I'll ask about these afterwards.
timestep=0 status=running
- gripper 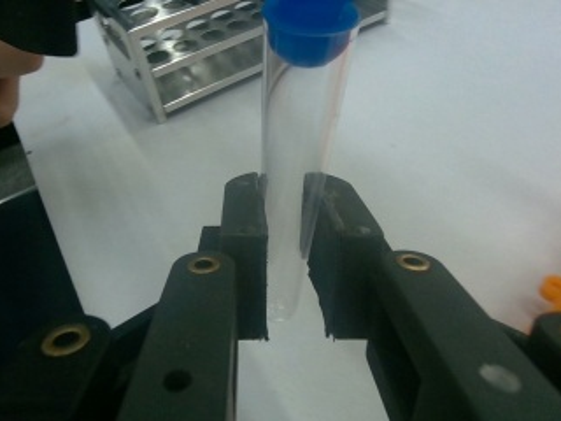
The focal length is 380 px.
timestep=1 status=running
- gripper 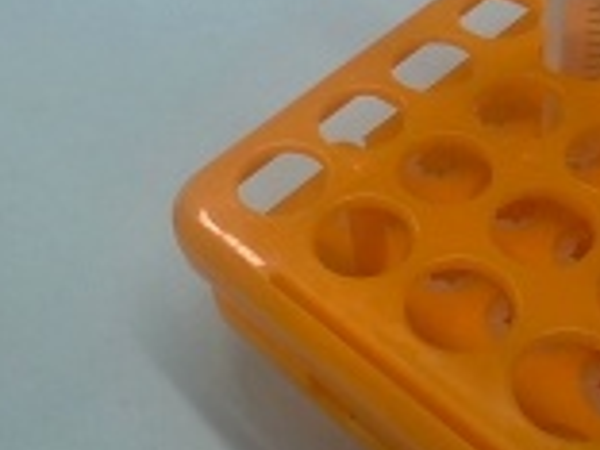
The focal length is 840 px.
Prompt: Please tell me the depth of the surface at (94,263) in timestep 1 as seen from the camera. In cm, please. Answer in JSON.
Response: {"result_cm": 22.4}

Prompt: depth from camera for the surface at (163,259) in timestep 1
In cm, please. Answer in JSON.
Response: {"result_cm": 22.2}

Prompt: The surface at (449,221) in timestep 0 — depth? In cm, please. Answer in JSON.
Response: {"result_cm": 21.6}

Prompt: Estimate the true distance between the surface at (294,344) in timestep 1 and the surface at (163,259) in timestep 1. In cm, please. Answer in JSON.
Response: {"result_cm": 8.0}

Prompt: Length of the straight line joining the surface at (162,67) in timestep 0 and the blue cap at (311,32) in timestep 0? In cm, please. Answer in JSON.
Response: {"result_cm": 24.1}

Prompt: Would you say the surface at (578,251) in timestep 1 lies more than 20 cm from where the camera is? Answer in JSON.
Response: {"result": false}

